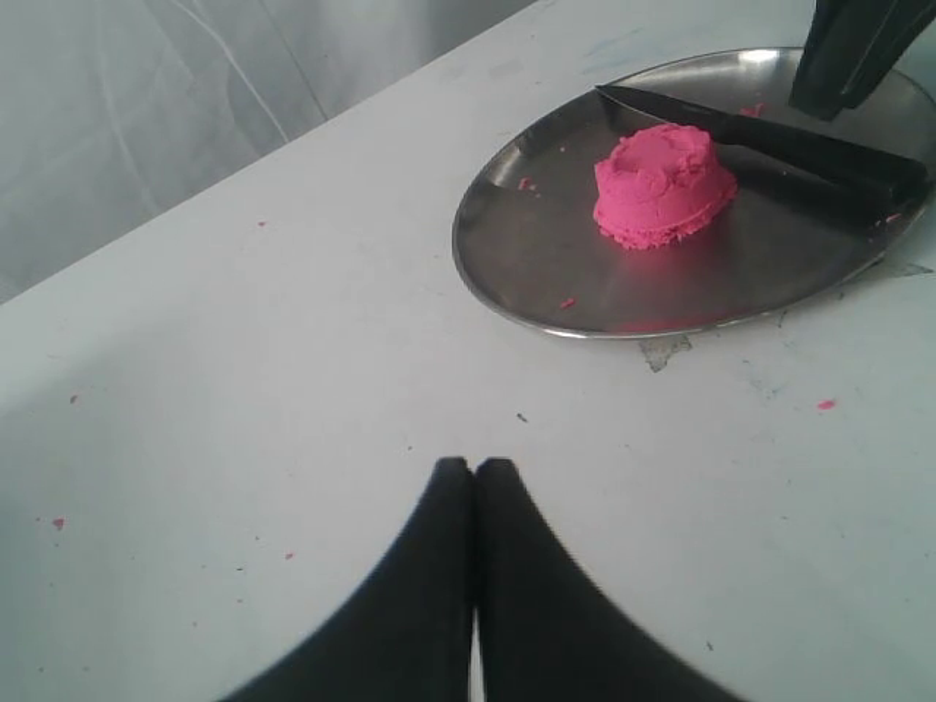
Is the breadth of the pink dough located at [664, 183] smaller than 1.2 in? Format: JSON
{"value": false}
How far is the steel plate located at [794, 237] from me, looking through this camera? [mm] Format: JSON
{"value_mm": 352}
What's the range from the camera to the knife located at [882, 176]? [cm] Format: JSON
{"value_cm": 32.8}
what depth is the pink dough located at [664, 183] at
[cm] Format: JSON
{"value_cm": 36.3}
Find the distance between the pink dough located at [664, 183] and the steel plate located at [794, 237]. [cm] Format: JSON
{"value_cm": 6.7}
